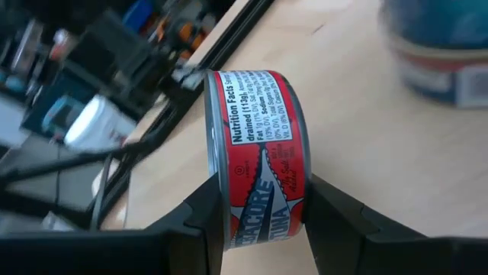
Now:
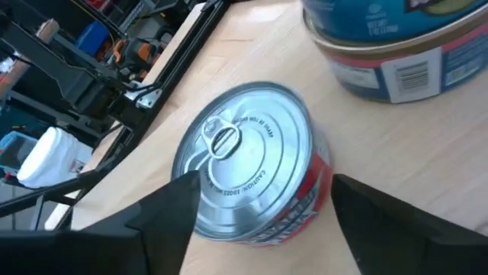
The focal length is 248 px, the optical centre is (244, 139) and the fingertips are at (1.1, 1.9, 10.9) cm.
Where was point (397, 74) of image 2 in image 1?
[474, 80]
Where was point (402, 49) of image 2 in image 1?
[485, 56]
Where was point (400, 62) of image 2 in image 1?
[481, 69]
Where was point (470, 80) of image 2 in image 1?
out of view
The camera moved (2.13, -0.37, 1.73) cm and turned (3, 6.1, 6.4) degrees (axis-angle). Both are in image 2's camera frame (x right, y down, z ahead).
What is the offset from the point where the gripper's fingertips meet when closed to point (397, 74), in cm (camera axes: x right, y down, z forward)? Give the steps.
Same point in image 1: (474, 80)
Lens distortion: small
Without the rotation = (474, 80) rotated by (-3, -6.1, -6.4) degrees = (420, 76)
Parallax in x = 420 - 397 = 23 px
Pixels from centre = 420 - 244 = 176 px
Depth = (focal length * move right - pixels from centre * move ahead) / parallax = (248 * 2.13 - 176 * 1.73) / 23 = (528.24 - 304.48) / 23 = 223.76 / 23 = 9.7 cm
Right of the camera = (x - centre x) * depth / focal length = (397 - 244) * 9.7 / 248 = 6.0 cm
Down from the camera = (y - centre y) * depth / focal length = (74 - 139) * 9.7 / 248 = -2.5 cm
Offset = (right, down, depth) - fingertips = (6.0, -2.5, 9.7) - (1.1, 1.9, 10.9) = (4.9, -4.4, -1.2) cm
Would the fingertips close on that exact spot? no
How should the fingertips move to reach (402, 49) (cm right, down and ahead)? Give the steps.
Same point in image 1: (485, 56)
Lens distortion: small
Without the rotation = (485, 56) rotated by (-3, -6.1, -6.4) degrees = (426, 55)
Parallax in x = 426 - 402 = 24 px
Pixels from centre = 426 - 244 = 182 px
Depth = (focal length * move right - pixels from centre * move ahead) / parallax = (248 * 2.13 - 182 * 1.73) / 24 = (528.24 - 314.86) / 24 = 213.38 / 24 = 8.9 cm
Right of the camera = (x - centre x) * depth / focal length = (402 - 244) * 8.9 / 248 = 5.7 cm
Down from the camera = (y - centre y) * depth / focal length = (49 - 139) * 8.9 / 248 = -3.2 cm
Offset = (right, down, depth) - fingertips = (5.7, -3.2, 8.9) - (1.1, 1.9, 10.9) = (4.6, -5.1, -2.0) cm
Would the fingertips close on that exact spot? no
